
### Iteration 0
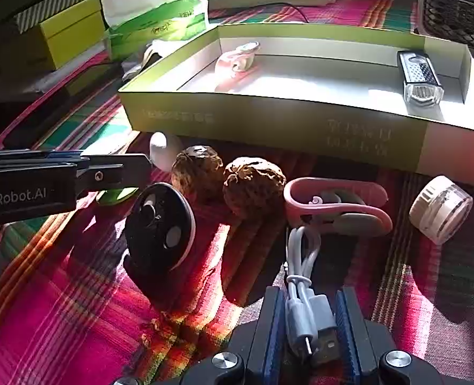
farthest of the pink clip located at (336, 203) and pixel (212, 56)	pixel (212, 56)
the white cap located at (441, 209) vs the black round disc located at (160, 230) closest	white cap
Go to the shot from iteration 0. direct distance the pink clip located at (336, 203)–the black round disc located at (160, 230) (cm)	8.0

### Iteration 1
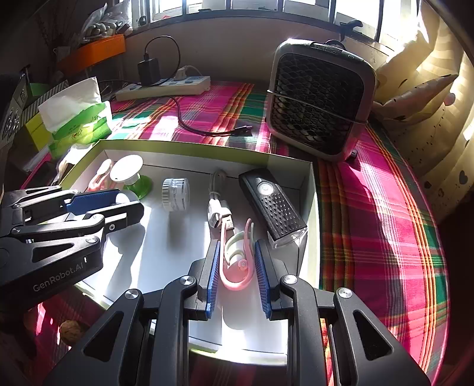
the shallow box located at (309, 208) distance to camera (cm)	12.8
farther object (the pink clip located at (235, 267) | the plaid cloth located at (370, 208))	plaid cloth

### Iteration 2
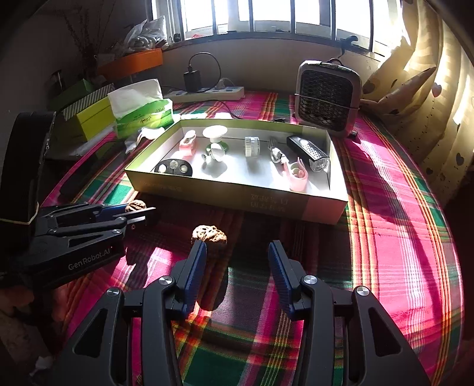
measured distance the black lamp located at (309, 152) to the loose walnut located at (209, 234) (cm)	16.1
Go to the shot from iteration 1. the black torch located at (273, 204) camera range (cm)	13.0
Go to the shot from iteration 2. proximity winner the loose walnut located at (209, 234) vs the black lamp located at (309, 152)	loose walnut
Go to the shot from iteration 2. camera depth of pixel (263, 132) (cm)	26.4
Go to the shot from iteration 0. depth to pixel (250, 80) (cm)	26.9
